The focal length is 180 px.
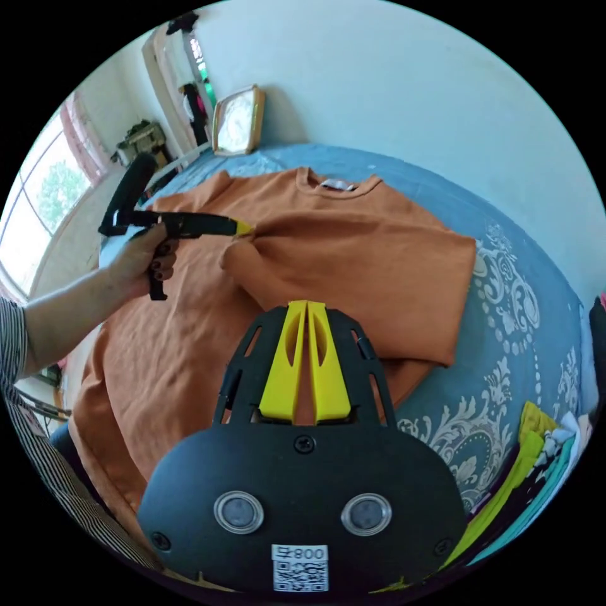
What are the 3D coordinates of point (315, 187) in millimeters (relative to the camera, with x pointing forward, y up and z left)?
(416, 328, -26)

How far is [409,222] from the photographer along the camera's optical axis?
0.29m

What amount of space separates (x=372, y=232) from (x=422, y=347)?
0.723ft

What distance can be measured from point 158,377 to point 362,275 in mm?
398

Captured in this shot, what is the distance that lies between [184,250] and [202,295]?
19.2cm

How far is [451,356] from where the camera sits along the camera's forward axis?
0.601ft

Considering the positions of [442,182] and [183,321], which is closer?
[183,321]

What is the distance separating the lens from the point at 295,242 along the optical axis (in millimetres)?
313

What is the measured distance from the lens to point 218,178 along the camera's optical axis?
46.4 centimetres

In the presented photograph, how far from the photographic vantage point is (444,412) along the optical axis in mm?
172

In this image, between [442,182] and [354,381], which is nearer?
[354,381]

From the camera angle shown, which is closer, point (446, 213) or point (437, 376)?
point (437, 376)

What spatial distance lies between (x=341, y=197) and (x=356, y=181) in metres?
0.12

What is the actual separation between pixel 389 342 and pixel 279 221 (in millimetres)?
279

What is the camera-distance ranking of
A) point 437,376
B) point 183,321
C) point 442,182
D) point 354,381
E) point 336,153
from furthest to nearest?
point 336,153 → point 442,182 → point 183,321 → point 437,376 → point 354,381

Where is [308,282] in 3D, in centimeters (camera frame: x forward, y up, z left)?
(28.0, 4.2, -0.5)

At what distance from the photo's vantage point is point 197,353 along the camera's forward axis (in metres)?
0.25

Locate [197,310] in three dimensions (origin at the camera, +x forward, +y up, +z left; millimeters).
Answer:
(295, -2, 202)

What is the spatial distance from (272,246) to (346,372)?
11.11 inches

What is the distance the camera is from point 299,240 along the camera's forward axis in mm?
315

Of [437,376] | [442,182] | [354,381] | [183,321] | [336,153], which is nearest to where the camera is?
[354,381]

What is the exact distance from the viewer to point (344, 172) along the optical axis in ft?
1.49

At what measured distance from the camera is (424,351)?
7.69 inches
